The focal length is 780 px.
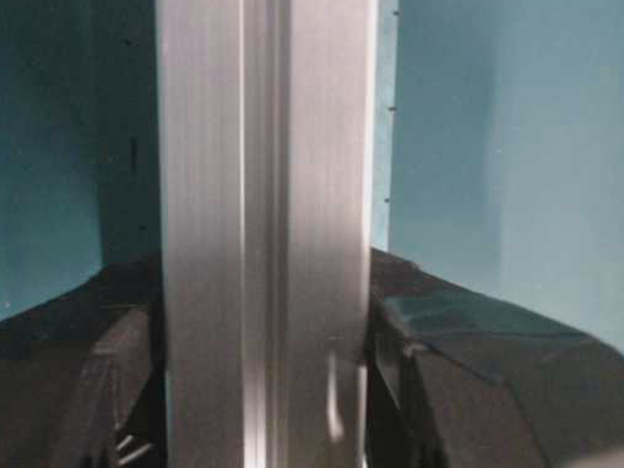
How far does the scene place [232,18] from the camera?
10.4cm

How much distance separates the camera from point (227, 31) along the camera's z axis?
10.4 centimetres

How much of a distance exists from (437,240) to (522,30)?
0.150ft

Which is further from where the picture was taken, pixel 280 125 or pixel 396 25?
pixel 396 25

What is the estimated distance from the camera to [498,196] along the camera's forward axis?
0.531ft

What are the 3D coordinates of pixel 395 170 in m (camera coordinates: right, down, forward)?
(0.017, -0.013, 0.160)

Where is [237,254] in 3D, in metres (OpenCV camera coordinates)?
(-0.011, 0.003, 0.110)

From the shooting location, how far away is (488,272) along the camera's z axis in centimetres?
16.6

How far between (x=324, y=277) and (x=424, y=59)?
0.209ft

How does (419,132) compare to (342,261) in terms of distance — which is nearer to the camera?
(342,261)

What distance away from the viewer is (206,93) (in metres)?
0.105

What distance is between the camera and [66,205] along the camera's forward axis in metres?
0.169

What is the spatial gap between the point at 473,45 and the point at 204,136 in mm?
71

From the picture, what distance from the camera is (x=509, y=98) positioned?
15.7cm

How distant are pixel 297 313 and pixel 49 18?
3.15 inches

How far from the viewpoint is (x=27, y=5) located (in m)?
0.146

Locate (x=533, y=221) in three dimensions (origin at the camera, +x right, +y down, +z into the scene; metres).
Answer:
(0.046, -0.003, 0.164)

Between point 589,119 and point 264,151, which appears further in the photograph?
point 589,119

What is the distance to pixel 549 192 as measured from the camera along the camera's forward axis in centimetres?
16.3

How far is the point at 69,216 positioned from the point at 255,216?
75mm
